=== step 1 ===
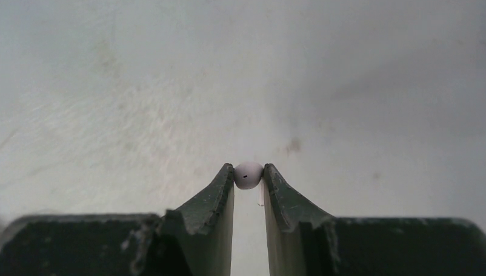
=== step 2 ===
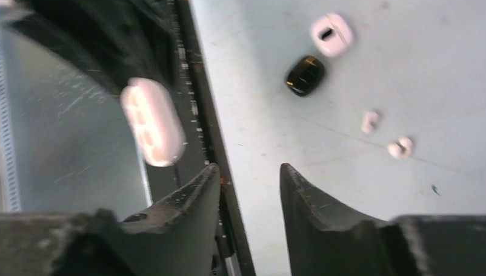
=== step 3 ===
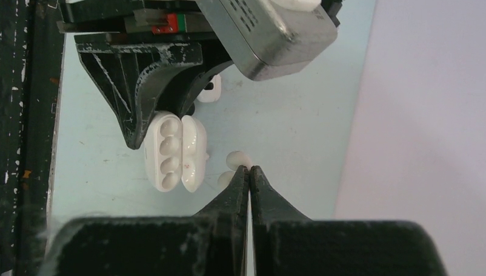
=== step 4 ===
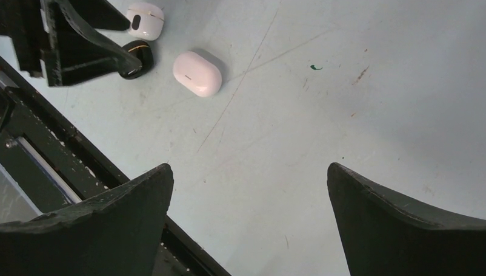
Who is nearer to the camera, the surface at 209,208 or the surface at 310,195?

The surface at 310,195

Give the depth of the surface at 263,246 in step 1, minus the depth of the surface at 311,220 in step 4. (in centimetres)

-3.8 centimeters

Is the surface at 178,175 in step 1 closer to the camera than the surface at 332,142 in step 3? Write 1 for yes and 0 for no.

1

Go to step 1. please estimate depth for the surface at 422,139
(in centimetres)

Roughly 19.2 centimeters

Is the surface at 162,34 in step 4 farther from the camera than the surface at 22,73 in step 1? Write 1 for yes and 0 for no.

1

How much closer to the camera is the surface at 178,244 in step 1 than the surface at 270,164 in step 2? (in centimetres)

33.4 centimeters

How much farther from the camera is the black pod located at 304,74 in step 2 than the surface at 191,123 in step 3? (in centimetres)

14.2 centimeters

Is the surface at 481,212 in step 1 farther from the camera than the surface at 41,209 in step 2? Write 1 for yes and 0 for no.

0

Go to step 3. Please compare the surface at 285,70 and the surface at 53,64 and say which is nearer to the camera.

The surface at 285,70

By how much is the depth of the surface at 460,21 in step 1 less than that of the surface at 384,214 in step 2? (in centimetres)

15.6 centimeters

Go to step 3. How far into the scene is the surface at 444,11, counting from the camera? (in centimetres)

Roughly 60.1 centimeters

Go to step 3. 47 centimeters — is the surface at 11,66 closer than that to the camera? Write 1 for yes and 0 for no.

1

